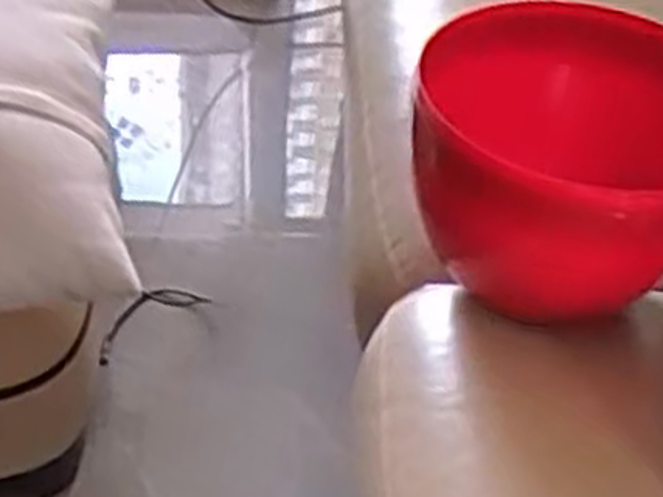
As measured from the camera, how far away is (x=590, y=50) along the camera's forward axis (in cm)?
75.2

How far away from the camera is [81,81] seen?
935mm

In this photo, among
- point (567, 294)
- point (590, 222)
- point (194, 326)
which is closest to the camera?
point (590, 222)

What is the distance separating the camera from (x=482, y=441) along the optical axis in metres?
0.655

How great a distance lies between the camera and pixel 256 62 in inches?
63.66

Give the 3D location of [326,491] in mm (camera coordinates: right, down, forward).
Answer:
(-5, 259, 1144)

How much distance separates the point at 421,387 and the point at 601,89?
0.246m

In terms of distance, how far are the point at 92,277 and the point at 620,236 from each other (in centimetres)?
40.5

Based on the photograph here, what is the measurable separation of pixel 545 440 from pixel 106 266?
1.203ft

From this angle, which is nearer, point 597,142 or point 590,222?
point 590,222

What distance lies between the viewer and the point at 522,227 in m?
0.624

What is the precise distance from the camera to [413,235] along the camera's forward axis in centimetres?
80.3

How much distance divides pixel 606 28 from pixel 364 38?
32.3 centimetres

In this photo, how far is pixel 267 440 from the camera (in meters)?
1.199

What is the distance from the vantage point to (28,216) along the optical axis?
0.829m

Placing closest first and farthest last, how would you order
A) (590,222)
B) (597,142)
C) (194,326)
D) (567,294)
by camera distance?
(590,222), (567,294), (597,142), (194,326)

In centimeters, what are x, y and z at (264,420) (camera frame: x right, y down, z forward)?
(-7.6, 19.5, 121.7)

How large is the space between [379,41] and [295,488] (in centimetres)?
47.9

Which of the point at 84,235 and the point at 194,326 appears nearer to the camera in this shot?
the point at 84,235

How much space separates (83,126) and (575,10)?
15.89 inches

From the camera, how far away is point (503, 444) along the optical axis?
64.7 centimetres

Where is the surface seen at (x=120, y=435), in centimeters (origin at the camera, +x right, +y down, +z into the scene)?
(-23.6, 21.0, 119.0)
